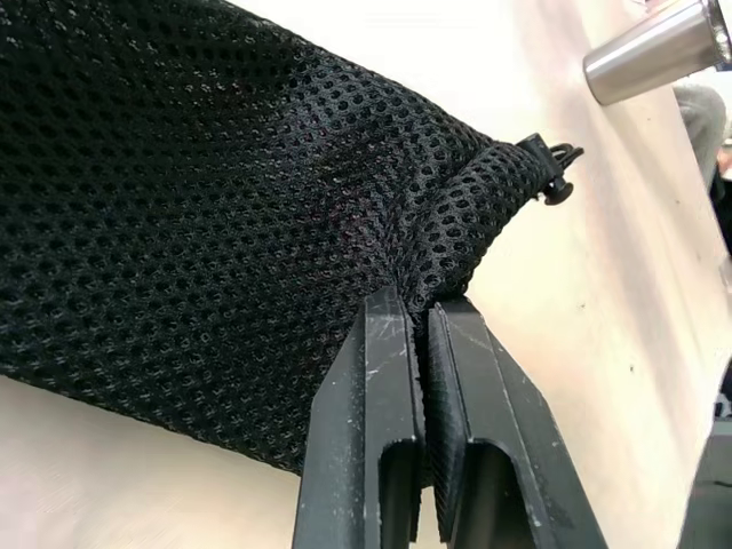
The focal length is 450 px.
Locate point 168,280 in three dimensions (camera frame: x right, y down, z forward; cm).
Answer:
(-3.8, 0.1, 8.6)

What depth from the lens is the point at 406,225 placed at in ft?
0.31

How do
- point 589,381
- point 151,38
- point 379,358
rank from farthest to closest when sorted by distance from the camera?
1. point 589,381
2. point 151,38
3. point 379,358

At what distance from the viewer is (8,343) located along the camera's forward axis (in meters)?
0.07

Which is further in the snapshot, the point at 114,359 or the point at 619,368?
the point at 619,368

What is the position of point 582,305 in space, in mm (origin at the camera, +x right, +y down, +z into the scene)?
(120, 16, 249)

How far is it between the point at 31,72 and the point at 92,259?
0.109 ft

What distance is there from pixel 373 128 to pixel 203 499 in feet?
0.31

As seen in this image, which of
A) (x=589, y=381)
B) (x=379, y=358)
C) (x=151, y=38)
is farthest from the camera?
(x=589, y=381)

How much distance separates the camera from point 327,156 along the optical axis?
11.1 cm

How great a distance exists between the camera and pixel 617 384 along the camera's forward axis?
0.26 metres

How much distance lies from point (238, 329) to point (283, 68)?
64 millimetres

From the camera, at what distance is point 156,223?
8.9cm

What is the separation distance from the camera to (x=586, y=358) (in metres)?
0.24

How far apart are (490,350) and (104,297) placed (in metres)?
0.07

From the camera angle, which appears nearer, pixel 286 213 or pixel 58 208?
pixel 58 208

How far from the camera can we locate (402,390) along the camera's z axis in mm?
61

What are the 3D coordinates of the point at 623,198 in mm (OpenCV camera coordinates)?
(193, -59, 333)

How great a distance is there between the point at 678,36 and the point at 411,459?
0.37 m

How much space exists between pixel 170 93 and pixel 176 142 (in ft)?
0.03

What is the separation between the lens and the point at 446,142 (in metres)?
0.10

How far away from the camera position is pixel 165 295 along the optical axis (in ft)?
0.28

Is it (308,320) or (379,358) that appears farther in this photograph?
(308,320)
